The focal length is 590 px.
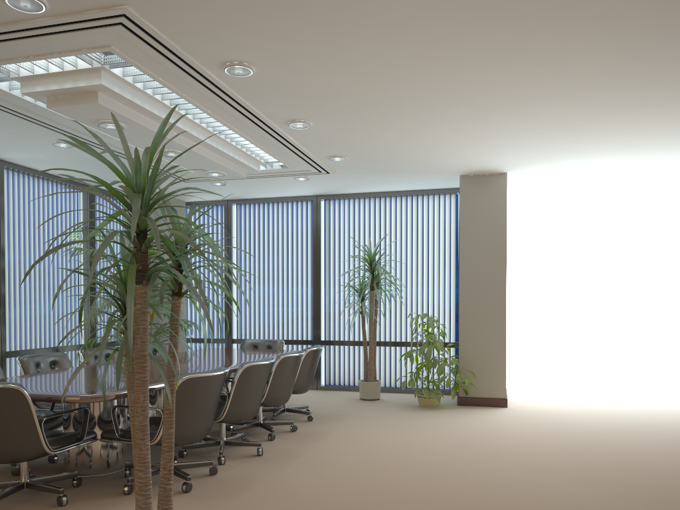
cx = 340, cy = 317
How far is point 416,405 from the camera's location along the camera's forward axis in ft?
25.5

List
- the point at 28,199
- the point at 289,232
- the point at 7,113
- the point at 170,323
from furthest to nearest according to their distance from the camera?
the point at 289,232 → the point at 28,199 → the point at 7,113 → the point at 170,323

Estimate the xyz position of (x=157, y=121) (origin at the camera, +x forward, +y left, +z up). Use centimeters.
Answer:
(511, 160, 171)

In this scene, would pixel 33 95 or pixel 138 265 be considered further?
pixel 33 95

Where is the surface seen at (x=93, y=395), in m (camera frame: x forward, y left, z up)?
(3.86, 1.63, -0.52)

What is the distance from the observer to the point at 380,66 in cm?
418

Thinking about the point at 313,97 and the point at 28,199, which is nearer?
the point at 313,97

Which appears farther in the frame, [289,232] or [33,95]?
[289,232]

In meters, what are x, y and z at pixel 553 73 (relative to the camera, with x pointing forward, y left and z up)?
(4.31, -1.57, 1.80)

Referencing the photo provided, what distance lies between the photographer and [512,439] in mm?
5796

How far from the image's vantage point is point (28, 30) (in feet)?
11.9

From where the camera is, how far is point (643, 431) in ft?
20.3

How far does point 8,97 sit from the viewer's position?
4.82 m

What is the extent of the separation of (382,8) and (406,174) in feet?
14.3

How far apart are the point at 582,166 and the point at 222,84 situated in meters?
4.75

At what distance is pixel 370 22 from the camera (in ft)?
11.6

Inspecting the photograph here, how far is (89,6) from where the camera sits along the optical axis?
335cm

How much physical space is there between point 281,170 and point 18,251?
3.43 m

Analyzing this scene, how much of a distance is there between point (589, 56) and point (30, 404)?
4.34 meters

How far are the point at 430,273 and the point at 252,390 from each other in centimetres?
451

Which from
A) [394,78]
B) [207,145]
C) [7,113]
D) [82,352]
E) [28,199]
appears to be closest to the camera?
[394,78]

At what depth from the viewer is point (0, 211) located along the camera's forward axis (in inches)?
271

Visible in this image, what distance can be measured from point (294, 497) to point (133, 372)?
2.15 m
